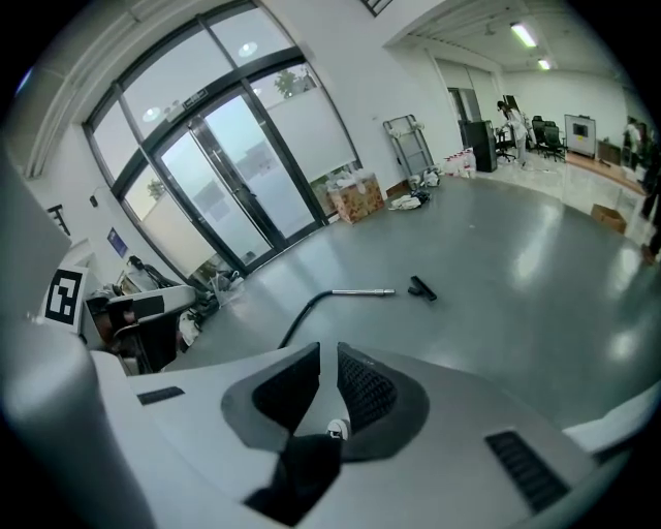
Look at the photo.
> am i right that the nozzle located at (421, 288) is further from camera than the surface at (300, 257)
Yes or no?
no
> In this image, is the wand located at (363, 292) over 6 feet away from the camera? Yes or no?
no
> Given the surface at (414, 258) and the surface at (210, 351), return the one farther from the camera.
the surface at (210, 351)
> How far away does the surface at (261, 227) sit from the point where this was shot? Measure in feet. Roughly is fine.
7 feet
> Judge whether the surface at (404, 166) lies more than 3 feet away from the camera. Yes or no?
yes
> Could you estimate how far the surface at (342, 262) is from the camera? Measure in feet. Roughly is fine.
5 feet
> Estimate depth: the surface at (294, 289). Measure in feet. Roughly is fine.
5 feet
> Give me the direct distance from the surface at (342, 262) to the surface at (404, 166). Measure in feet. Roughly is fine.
6 feet
